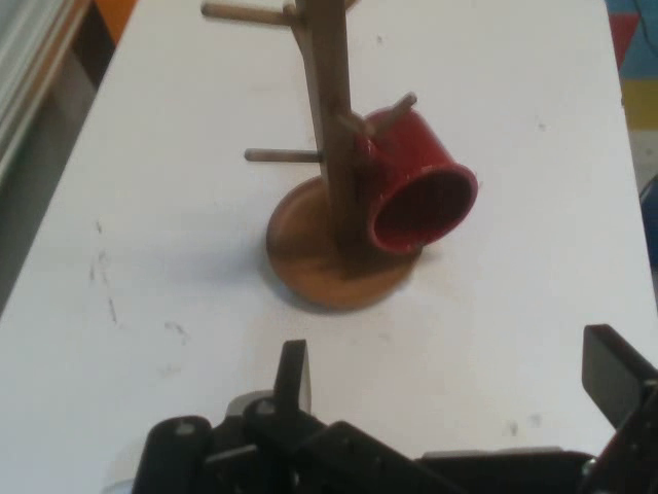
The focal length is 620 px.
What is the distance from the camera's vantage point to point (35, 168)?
3.428 feet

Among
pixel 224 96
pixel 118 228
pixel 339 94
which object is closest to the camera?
pixel 339 94

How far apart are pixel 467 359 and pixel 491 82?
0.33m

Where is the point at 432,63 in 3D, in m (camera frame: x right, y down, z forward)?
(0.117, -0.209, 0.713)

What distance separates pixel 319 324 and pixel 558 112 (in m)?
0.34

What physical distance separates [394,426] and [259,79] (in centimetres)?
42.0

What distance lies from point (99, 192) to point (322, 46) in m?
0.37

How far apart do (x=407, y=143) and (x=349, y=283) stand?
13.9 centimetres

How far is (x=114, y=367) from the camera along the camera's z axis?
21.71 inches

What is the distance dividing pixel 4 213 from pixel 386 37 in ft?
2.11

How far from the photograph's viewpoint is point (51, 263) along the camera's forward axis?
1.999 feet

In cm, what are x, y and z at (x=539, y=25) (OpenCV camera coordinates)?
(24.4, -25.8, 73.2)

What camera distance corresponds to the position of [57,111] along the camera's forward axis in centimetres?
109.9

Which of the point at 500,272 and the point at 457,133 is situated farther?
the point at 457,133

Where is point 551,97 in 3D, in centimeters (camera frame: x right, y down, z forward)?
(23.8, -16.0, 67.5)

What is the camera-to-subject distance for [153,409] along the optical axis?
1.742 feet

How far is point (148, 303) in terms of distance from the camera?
582 mm

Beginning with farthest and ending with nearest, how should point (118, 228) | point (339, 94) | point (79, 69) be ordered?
1. point (79, 69)
2. point (118, 228)
3. point (339, 94)

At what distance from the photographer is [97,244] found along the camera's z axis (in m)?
0.62

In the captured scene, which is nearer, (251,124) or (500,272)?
(500,272)

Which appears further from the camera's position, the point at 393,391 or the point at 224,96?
the point at 224,96

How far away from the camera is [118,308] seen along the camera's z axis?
0.58 metres

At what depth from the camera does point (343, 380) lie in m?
0.53
